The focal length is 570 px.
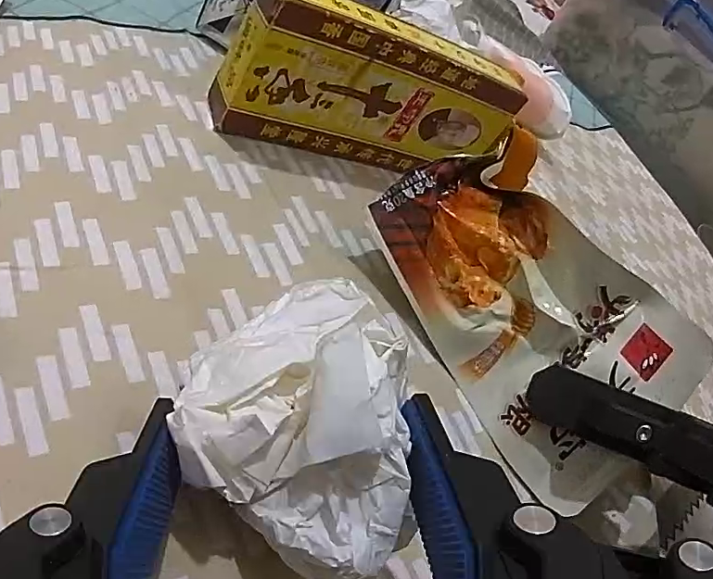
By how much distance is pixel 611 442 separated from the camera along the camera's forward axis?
0.157 meters

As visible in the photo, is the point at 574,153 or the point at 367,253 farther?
the point at 574,153

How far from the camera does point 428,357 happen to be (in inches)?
7.37

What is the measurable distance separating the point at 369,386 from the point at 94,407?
64 mm

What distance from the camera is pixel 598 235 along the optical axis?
0.339 meters

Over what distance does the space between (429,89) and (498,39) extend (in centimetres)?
39.2

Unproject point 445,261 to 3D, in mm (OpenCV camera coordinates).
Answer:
(29, -9, 184)

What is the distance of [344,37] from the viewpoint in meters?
0.180

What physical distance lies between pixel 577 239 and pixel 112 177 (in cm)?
14.9

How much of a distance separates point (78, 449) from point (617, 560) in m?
0.107

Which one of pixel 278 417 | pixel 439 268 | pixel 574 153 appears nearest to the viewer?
pixel 278 417

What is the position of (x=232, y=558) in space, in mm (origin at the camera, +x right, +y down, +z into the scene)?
(-26, 60, 115)

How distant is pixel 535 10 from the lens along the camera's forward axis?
105.5cm

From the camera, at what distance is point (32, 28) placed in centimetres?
18.1

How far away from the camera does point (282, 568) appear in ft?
0.392

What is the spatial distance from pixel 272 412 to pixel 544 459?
0.117m

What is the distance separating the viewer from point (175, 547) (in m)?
0.110

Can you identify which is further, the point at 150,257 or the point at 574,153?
the point at 574,153

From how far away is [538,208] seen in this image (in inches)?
7.17

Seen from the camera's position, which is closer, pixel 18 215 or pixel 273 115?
pixel 18 215

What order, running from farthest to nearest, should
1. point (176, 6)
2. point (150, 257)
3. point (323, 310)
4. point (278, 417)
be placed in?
point (176, 6) → point (150, 257) → point (323, 310) → point (278, 417)

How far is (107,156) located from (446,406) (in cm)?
13.3

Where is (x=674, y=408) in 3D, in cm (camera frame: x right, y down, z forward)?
(10.3, 3.8, 16.0)
